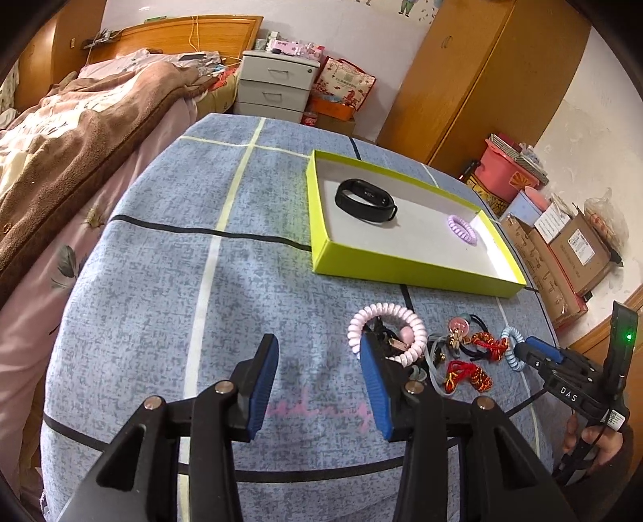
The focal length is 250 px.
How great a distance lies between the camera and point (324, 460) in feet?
0.35

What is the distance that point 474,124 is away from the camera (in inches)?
31.77

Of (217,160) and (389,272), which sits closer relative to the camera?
(389,272)

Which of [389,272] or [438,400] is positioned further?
[389,272]

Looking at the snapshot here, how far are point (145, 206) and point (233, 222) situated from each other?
0.08 meters

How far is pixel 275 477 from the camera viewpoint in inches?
3.74

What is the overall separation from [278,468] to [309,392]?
49 mm

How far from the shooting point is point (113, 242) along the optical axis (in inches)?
5.38

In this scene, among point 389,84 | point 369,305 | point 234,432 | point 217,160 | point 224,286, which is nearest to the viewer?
point 234,432

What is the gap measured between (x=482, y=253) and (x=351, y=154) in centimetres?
24.4

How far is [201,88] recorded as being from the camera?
0.72 meters

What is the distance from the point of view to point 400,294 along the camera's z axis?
200 millimetres

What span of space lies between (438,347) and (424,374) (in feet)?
0.09

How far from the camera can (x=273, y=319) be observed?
153 mm

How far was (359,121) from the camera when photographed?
1570mm

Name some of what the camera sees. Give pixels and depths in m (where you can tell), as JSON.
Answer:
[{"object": "yellow-green box", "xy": [402, 270], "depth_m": 0.186}, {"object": "black fitness band", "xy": [366, 199]}, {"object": "light blue coil tie", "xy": [509, 355]}, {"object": "pink coil tie", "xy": [396, 311]}, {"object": "purple coil hair tie", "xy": [462, 229]}]

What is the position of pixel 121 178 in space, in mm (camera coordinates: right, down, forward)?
(-401, -201, 356)

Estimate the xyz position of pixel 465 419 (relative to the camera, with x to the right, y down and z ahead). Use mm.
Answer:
(50, 48, 62)
